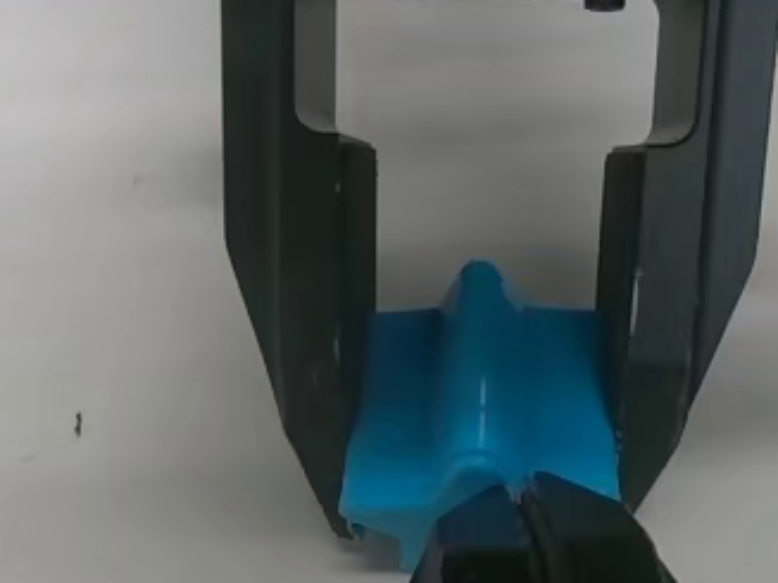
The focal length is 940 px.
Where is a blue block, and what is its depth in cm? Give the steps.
Pixel: (481, 386)
Endpoints: (349, 446), (600, 361)
Apparent size = sqrt((600 - 349)^2 + (446 - 361)^2) = 265 px
Real size: about 3.3 cm
Depth = focal length * real size / apparent size = 940 * 3.3 / 265 = 11.7 cm
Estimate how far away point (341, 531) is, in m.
0.120
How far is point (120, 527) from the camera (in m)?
0.129
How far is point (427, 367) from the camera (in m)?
0.118
